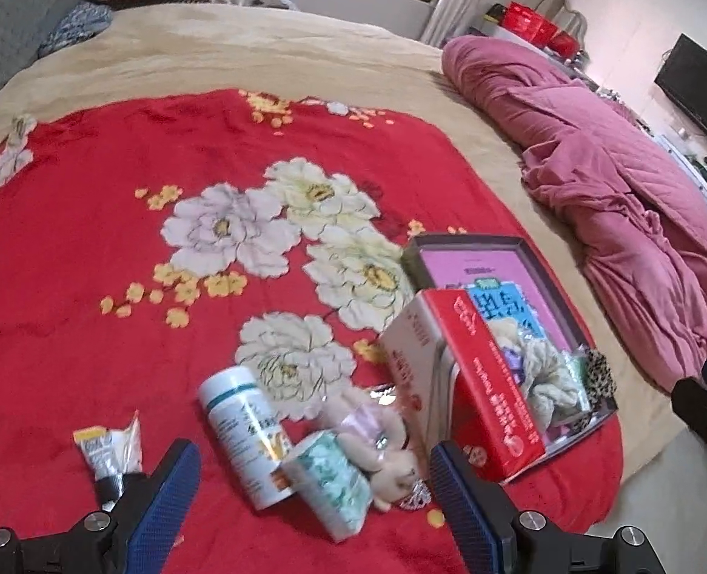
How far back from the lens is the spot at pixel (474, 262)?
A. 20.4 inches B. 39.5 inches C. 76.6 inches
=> A
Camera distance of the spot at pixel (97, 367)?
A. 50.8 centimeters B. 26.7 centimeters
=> B
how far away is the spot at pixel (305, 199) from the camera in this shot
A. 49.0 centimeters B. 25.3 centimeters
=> A
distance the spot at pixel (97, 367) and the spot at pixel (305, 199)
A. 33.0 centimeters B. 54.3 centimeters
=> A
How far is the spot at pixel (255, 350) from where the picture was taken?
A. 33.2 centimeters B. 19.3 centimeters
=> A
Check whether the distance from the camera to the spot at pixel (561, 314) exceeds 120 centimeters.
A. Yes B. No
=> B
